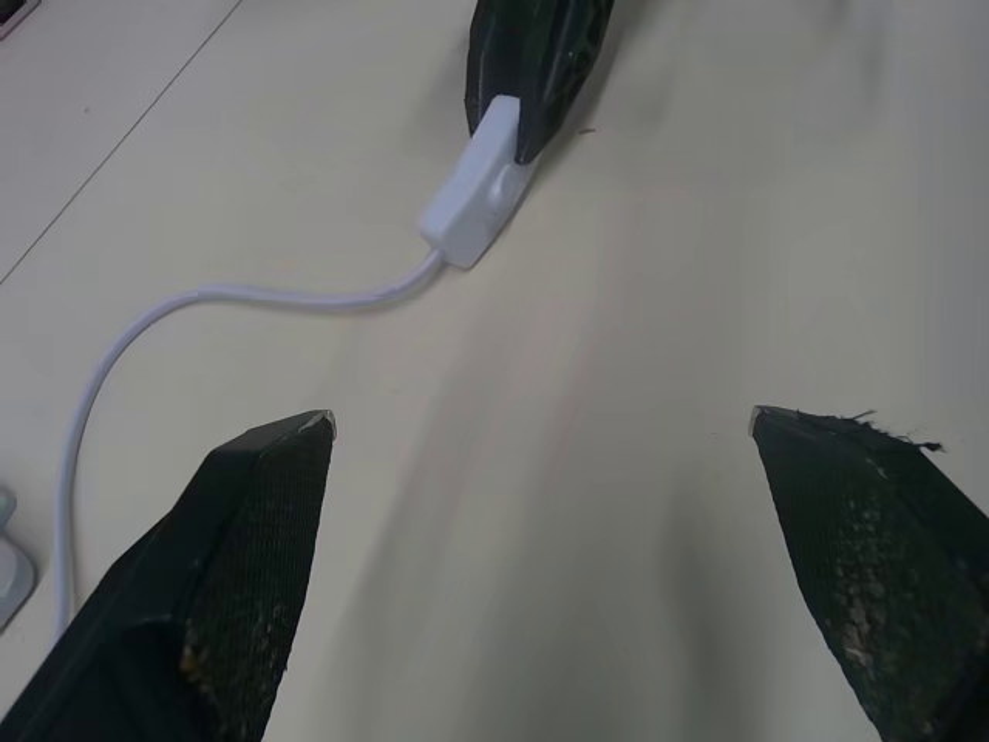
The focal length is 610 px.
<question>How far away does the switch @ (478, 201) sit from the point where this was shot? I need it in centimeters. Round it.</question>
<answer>20 centimeters</answer>
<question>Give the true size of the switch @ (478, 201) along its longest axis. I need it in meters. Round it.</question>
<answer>0.05 meters</answer>
